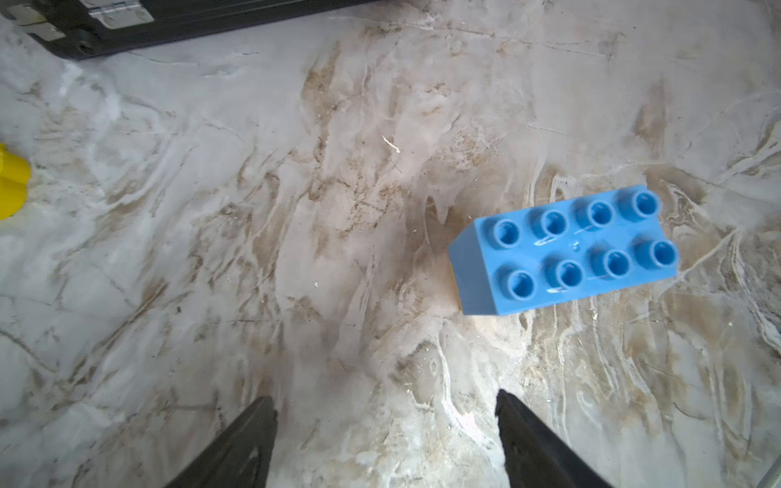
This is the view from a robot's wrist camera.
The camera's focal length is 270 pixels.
[request] Is the blue brick further left than the gripper is? Answer in JSON.
[reply] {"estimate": false}
[request] Figure out whether the black case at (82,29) lies left or right of the hand. Answer in JSON.
[reply] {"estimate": "left"}
[request] How far does the TCP still need to travel forward to reach the level of the black case in cm? No need to be exact. Answer in JSON.
[reply] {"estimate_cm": 17}
